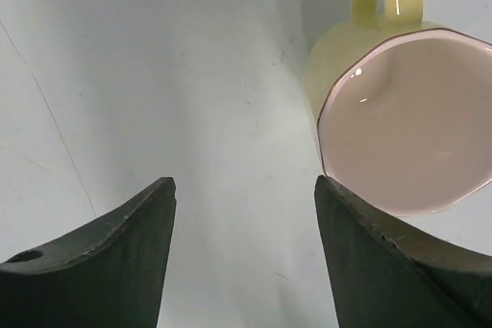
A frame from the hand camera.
Looking down the gripper's axis, the fingertips are behind the yellow mug @ (416,128) by 5 cm.
The horizontal offset in the image from the tool tip to the yellow mug @ (416,128) is 9 cm right.
